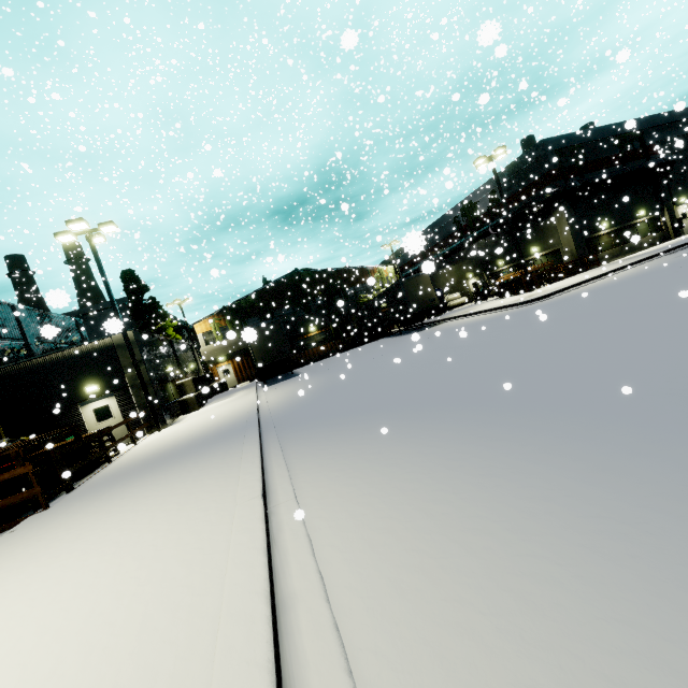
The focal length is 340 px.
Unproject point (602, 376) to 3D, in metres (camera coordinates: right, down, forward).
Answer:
(4.04, 0.51, 5.38)

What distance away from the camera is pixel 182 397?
822 inches

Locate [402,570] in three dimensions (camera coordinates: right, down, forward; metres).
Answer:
(0.47, 1.82, 2.77)

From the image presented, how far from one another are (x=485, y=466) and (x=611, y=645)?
7.09 ft

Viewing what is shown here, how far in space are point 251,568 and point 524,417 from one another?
3.96m

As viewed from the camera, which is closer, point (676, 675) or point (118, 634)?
point (676, 675)

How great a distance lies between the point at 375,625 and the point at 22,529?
8.39 m

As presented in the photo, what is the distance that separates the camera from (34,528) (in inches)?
265

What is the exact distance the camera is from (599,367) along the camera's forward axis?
5844 millimetres

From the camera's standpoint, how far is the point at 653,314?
26.8 ft

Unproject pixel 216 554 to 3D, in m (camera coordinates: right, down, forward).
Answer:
(-1.28, 2.11, 3.45)

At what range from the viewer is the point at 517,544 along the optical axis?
2.63 meters

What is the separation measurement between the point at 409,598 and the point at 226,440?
24.1 feet

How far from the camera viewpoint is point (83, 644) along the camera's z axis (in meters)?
2.77

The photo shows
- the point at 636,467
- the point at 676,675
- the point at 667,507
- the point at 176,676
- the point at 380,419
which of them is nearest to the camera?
the point at 676,675

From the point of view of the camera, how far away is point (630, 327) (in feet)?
25.3

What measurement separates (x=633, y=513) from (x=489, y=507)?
105 cm

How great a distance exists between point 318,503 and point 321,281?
3709 centimetres

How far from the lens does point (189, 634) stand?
8.10 feet

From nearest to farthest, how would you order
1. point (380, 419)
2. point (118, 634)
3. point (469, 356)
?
point (118, 634)
point (380, 419)
point (469, 356)

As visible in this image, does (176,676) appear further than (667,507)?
No

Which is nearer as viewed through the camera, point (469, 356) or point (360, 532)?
point (360, 532)

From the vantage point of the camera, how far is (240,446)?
7.70 metres
